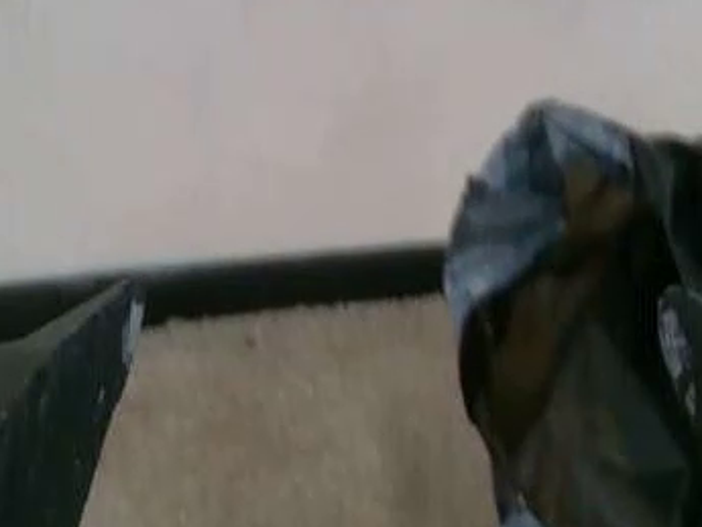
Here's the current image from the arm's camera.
Q: Tell me the distance from the viewpoint to the spot at (316,102). Roughly is fine.
A: 59 centimetres
Q: what is distance of the spot at (80,259) to the camera
Roughly is fine.
A: 61 centimetres
Q: From where this photo was taken, how far away is the spot at (232,259)? Roughly is fine.
A: 65 centimetres
Q: Please report the distance between the lens and the spot at (45,281). Roughly is fine.
A: 61 centimetres
Q: What depth does the camera see the spot at (448,517) at? Roughly is fine.
A: 56 centimetres
Q: In this picture, how far from the camera is the spot at (198,198)? Roughly is fine.
A: 60 centimetres
